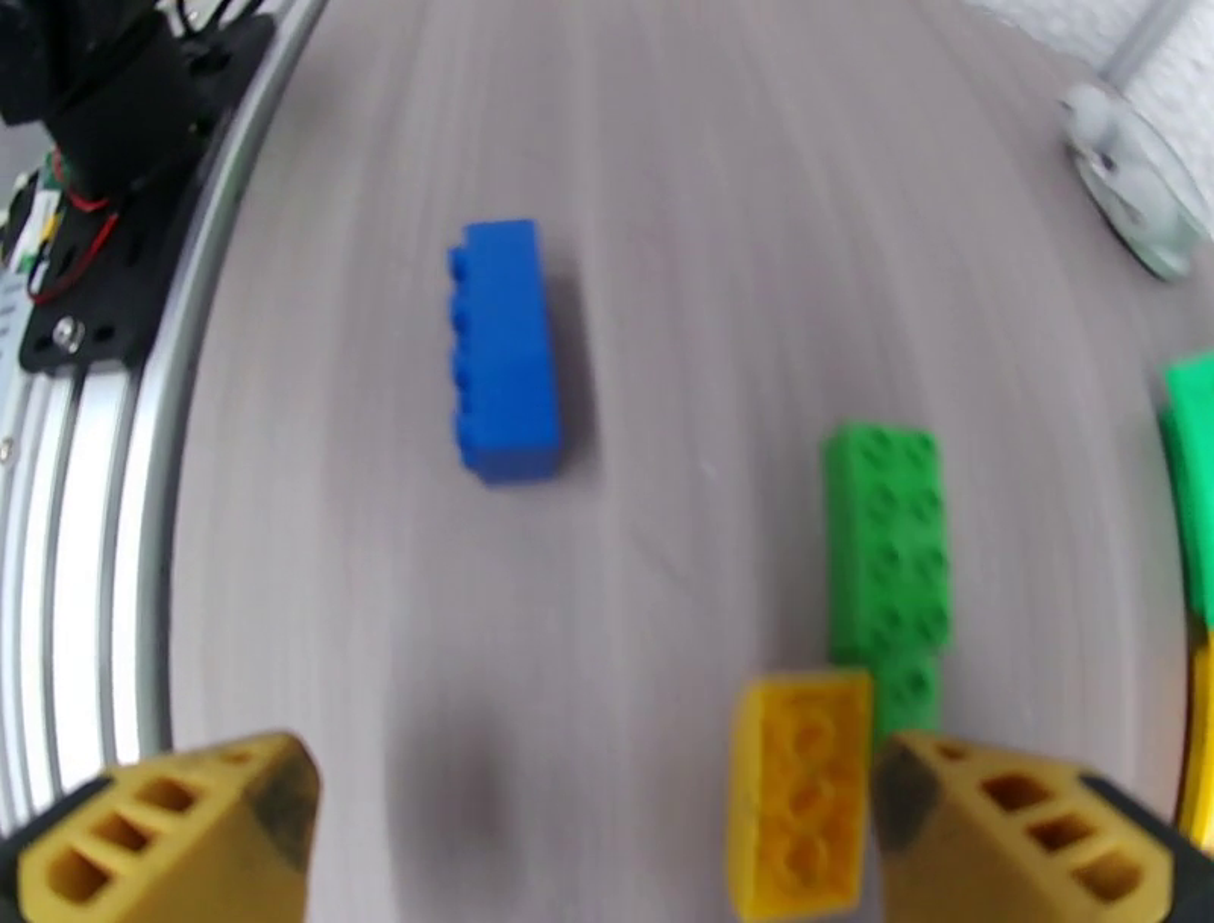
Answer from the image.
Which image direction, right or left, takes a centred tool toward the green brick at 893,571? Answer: right
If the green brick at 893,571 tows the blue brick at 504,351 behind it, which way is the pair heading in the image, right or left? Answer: right
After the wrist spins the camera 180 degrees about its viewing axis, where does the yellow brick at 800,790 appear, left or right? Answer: left
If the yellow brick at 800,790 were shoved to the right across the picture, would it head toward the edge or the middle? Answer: the edge
